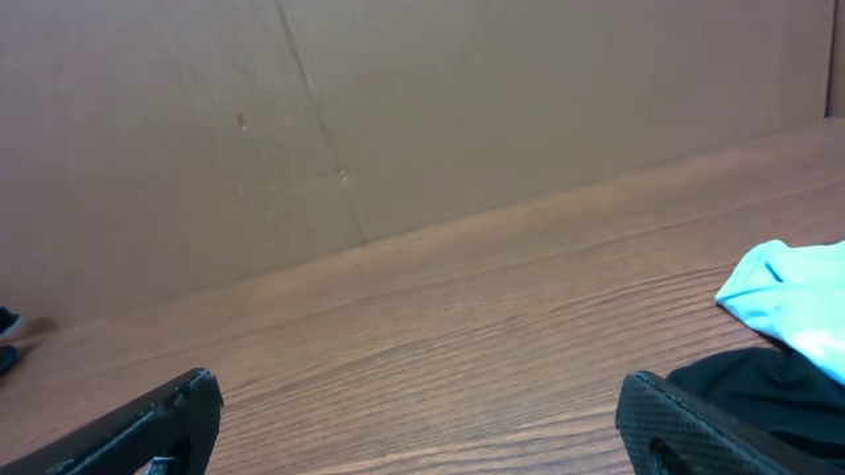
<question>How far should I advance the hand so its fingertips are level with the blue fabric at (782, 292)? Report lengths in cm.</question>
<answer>19.9 centimeters</answer>
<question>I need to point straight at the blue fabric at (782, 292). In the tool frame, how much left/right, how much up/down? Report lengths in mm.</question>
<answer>Right: 268 millimeters, down: 97 millimeters</answer>
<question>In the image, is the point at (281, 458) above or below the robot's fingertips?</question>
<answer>Below</answer>
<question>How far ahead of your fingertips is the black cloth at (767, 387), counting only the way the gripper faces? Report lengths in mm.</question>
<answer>129 millimeters</answer>
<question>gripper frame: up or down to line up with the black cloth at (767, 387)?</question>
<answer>Down</answer>
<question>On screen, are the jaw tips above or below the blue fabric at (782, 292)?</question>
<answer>Below</answer>
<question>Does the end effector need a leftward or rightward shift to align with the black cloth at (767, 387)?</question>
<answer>Right</answer>
